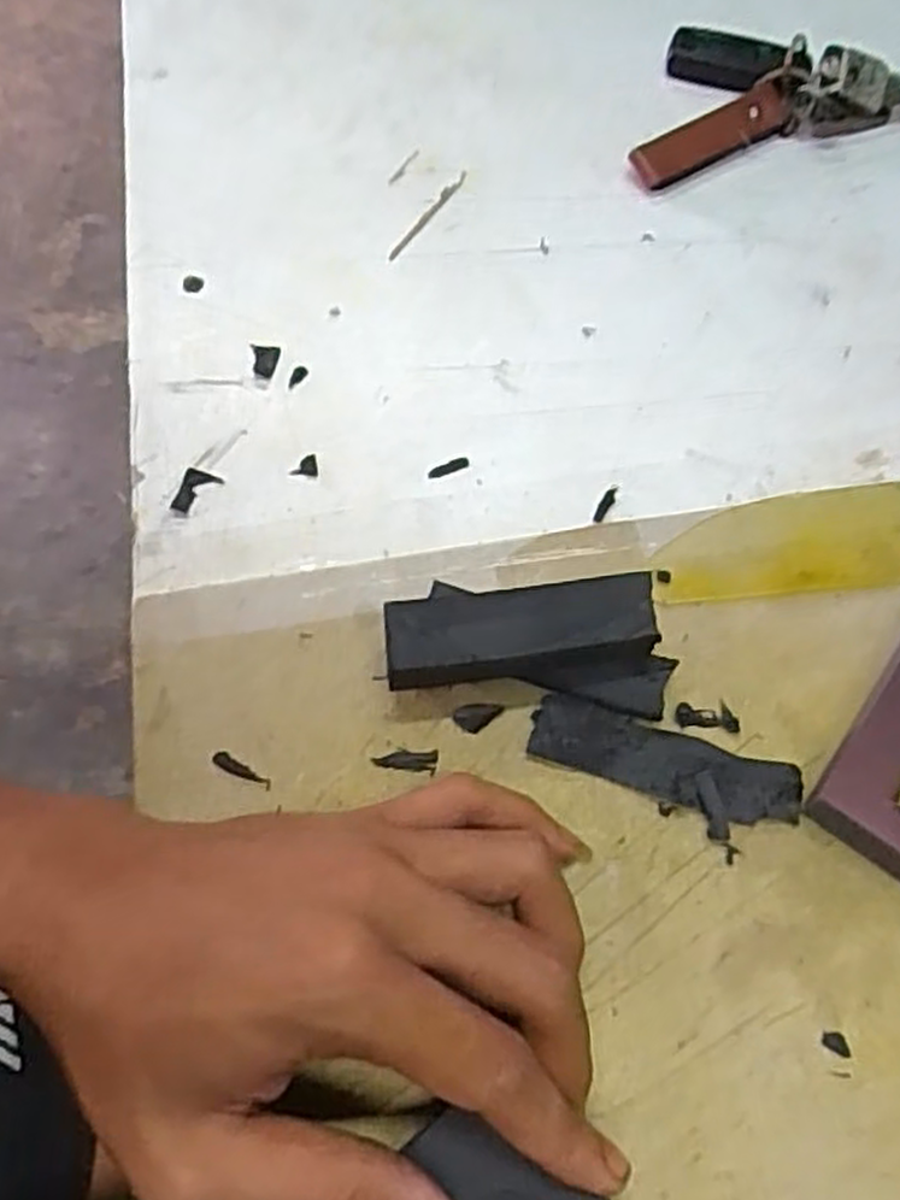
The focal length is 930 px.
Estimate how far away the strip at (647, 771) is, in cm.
28.8
